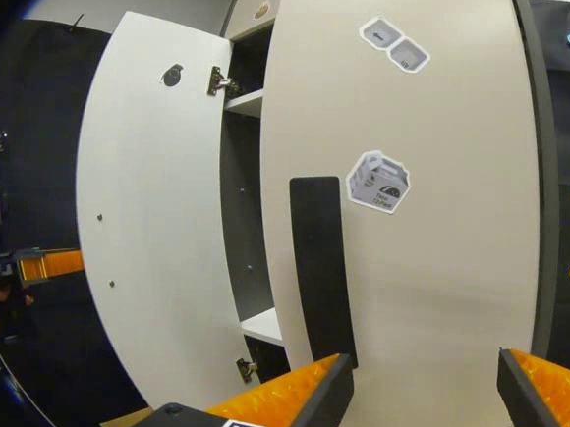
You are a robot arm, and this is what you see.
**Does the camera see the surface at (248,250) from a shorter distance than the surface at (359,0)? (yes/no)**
no

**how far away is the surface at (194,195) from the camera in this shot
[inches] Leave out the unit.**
20.4

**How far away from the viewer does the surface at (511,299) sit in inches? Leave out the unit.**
9.4

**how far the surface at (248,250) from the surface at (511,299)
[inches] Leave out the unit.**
18.9

